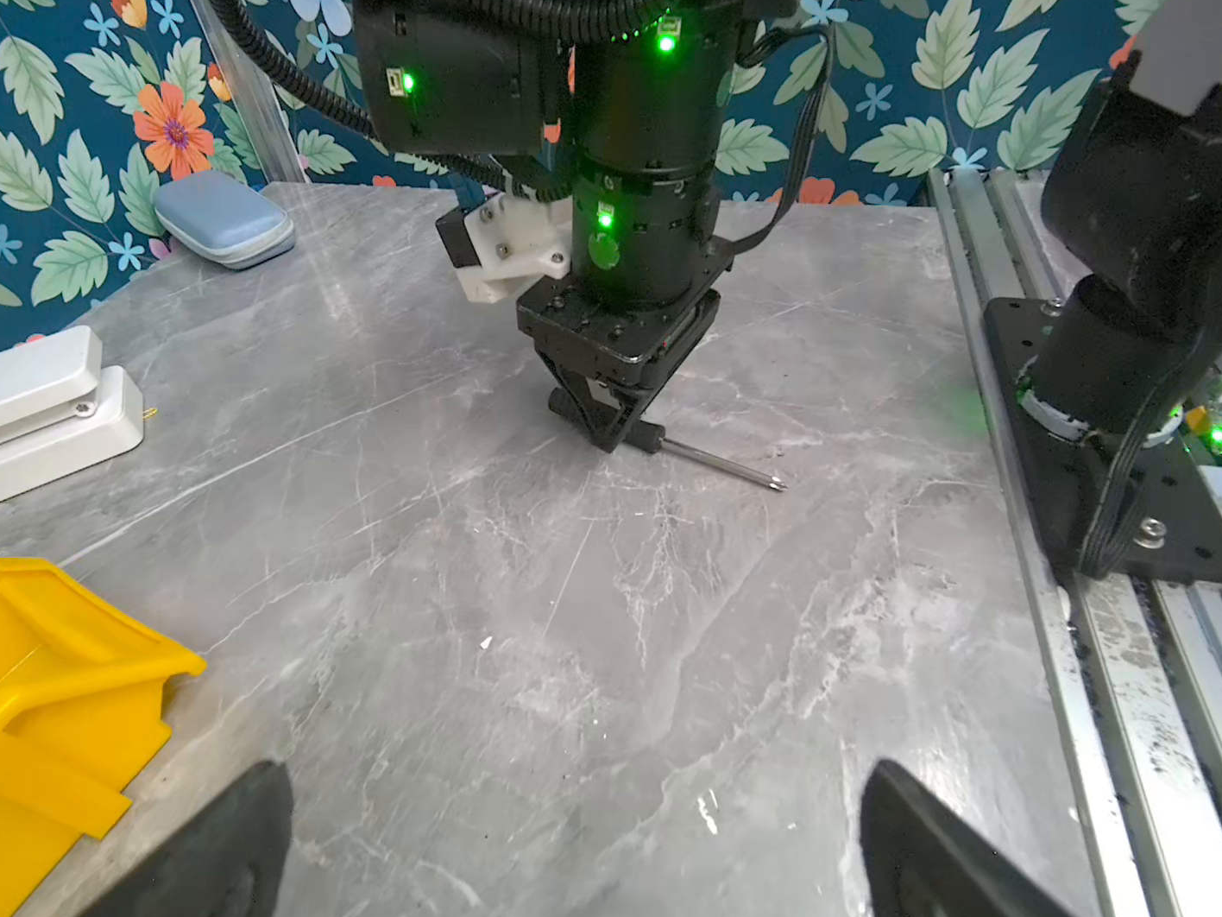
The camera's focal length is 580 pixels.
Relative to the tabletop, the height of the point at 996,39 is 4.1 inches.
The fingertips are 5.6 inches off the tabletop.
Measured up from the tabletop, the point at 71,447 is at 0.8 inches.
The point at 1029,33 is 4.2 inches above the tabletop.
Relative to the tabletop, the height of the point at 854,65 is 3.5 inches.
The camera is 9.6 inches above the tabletop.
